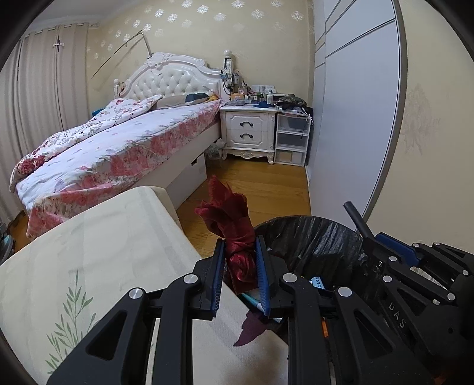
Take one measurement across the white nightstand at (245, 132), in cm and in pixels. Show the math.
True size ≈ 50.7 cm
Edges: (221, 131), (274, 135)
Size in pixels = sqrt((274 - 221)^2 + (135 - 131)^2) = 53 px
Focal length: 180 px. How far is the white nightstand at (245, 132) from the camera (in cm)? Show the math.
Distance from the camera = focal length * true size / size in pixels = 180 * 50.7 / 53 = 172.2 cm
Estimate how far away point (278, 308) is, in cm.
6.2
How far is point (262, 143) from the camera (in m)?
1.689
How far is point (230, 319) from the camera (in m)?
0.133
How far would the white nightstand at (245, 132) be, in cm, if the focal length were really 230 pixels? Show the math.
Distance from the camera = focal length * true size / size in pixels = 230 * 50.7 / 53 = 220.0 cm
